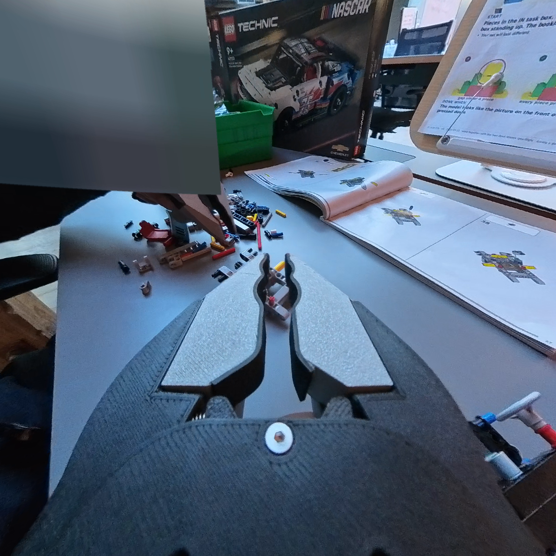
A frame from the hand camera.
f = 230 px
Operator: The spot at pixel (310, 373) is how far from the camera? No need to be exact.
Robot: 7 cm
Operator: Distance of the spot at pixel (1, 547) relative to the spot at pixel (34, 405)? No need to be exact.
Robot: 11 cm
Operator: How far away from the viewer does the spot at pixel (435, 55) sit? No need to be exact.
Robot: 133 cm
